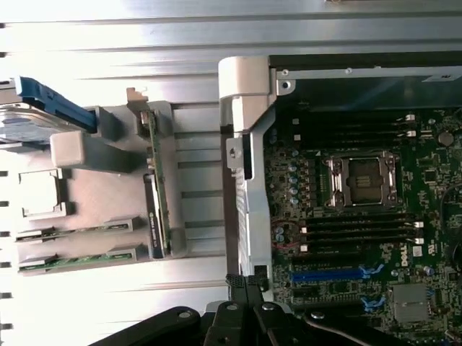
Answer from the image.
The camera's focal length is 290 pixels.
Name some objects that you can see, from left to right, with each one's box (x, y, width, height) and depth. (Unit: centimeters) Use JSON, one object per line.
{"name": "hard drive", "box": [0, 77, 97, 67], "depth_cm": 24.1}
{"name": "grey component tray", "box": [0, 106, 152, 156], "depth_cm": 36.6}
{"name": "green computer motherboard", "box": [264, 107, 198, 238], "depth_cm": 36.3}

